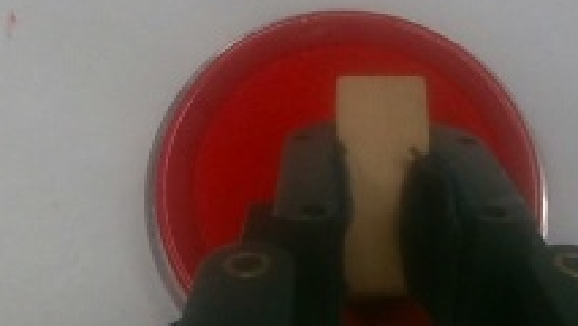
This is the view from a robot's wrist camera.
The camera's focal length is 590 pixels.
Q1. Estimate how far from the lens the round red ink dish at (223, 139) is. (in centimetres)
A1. 11.9 cm

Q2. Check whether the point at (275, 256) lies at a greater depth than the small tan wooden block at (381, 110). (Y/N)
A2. N

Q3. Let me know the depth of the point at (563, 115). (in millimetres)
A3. 134 mm

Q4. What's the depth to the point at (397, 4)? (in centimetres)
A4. 14.5 cm

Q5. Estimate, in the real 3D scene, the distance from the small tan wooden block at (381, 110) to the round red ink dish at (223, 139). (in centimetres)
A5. 3.8 cm

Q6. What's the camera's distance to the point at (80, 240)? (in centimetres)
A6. 12.8 cm

